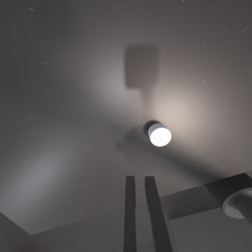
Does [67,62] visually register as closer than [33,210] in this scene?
Yes

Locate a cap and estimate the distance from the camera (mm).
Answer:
(159, 134), 172 mm

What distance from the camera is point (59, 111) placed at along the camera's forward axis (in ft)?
0.60

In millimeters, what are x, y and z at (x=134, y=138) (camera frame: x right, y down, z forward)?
(14, 22, 199)

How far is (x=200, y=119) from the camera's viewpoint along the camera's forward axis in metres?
0.18

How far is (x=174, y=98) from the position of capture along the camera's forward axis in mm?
173

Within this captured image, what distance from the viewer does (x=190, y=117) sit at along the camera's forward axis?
18.3 centimetres

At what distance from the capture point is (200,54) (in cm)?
15.1

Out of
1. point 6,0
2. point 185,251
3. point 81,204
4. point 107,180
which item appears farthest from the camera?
point 185,251

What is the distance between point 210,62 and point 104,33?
0.14 m

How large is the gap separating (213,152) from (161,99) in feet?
0.46

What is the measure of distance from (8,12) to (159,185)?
0.35 m

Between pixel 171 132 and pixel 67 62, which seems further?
pixel 171 132

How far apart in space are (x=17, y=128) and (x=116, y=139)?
0.17 meters

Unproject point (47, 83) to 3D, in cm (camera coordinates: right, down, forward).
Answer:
(-11.5, -6.2, 16.9)

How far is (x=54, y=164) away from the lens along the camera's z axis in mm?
224

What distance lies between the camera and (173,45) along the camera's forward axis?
148 mm

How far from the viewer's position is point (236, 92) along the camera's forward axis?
16.8cm
